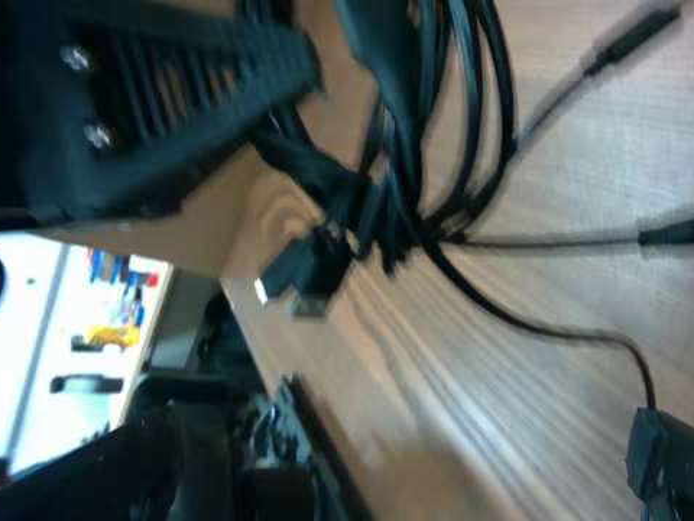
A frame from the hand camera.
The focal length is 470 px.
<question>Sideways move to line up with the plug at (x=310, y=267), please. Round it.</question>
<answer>Should be 1 inch to the left.</answer>
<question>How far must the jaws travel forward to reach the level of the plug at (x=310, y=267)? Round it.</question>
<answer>Estimated 2 inches.</answer>
